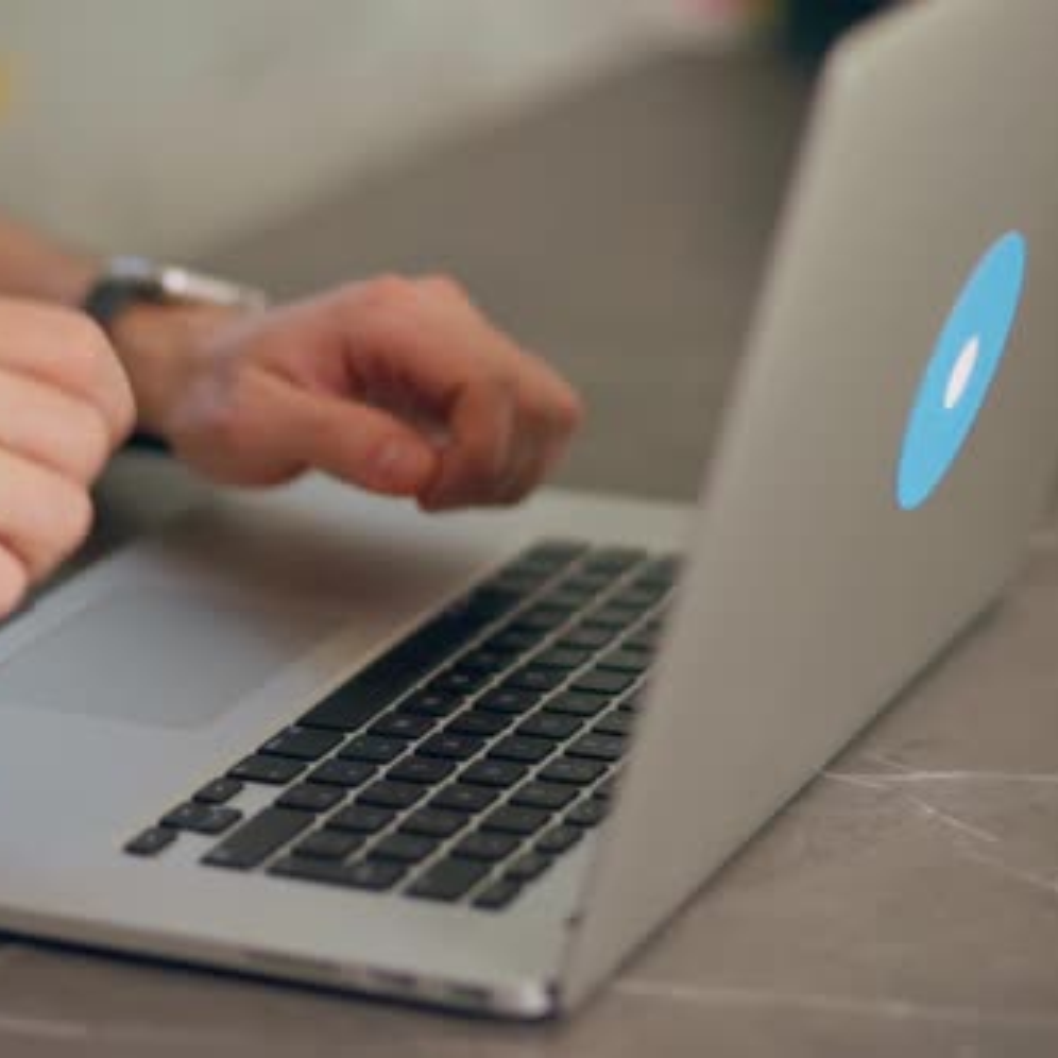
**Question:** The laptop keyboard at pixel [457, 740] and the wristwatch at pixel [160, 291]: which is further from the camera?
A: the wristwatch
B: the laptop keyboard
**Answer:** A: the wristwatch

